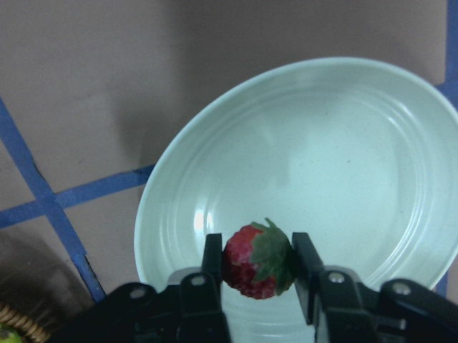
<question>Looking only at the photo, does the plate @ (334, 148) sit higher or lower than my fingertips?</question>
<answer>higher</answer>
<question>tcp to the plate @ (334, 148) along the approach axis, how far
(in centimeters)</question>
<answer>4.1 centimeters</answer>
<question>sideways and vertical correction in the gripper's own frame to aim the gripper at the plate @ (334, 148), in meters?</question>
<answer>0.044 meters right, 0.044 meters up</answer>
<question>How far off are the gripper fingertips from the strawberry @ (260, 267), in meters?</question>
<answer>0.025 meters</answer>
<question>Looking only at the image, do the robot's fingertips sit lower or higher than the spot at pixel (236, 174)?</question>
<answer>lower</answer>
